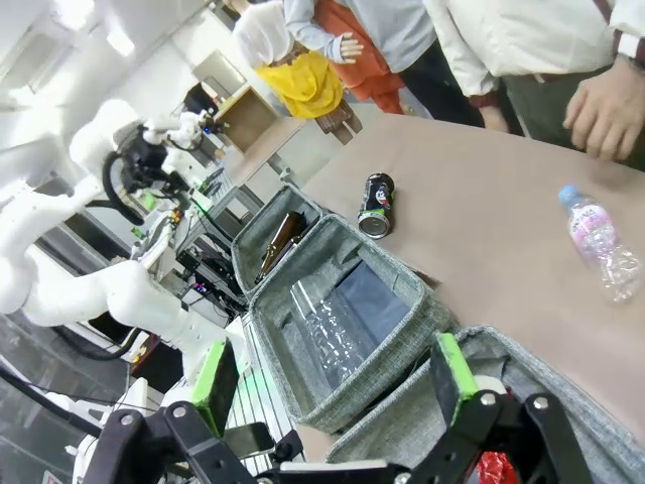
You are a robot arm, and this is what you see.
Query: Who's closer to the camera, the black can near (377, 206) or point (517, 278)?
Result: Point (517, 278) is closest.
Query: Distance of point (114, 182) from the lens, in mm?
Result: Roughly 652 millimetres from the viewpoint.
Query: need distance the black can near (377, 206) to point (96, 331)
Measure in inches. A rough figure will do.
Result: Around 132 inches, point to point.
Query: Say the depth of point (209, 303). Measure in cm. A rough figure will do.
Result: It's 246 centimetres away.
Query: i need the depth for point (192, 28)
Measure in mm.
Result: Maybe 4172 millimetres.
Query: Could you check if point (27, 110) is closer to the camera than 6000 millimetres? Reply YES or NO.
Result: YES
